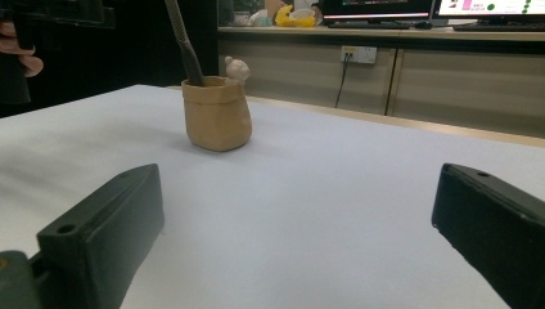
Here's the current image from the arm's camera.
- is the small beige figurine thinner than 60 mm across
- Yes.
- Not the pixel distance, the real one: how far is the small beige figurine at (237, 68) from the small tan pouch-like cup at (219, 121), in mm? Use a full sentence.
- Going straight from the small beige figurine at (237, 68) to the small tan pouch-like cup at (219, 121) covers 64 mm.
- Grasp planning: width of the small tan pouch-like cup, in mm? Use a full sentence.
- The true width of the small tan pouch-like cup is 75 mm.
